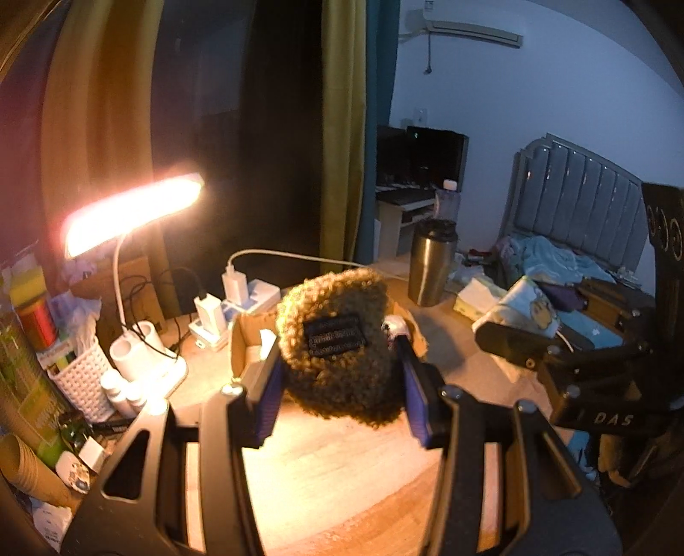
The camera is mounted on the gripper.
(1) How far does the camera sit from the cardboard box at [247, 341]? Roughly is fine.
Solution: 40 cm
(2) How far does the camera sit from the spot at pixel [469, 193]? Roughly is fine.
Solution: 186 cm
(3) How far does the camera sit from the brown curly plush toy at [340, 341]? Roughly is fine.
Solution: 10 cm
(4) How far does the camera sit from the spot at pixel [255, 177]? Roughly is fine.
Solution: 83 cm
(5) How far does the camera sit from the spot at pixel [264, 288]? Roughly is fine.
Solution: 52 cm
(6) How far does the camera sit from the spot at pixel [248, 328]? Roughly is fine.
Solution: 39 cm
